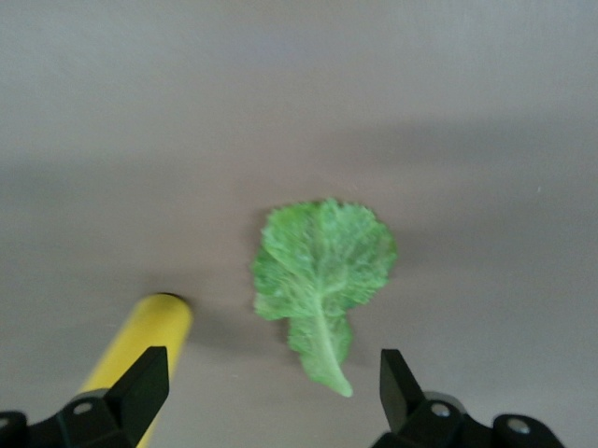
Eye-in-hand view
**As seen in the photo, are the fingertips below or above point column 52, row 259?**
The fingertips appear below point column 52, row 259 in the photo.

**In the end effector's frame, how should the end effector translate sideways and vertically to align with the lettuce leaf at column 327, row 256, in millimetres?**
The gripper should go 32 mm right and 22 mm up.

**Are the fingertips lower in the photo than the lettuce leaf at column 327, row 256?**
Yes.

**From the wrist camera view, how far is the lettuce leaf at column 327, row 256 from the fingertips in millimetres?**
Looks like 128 mm.

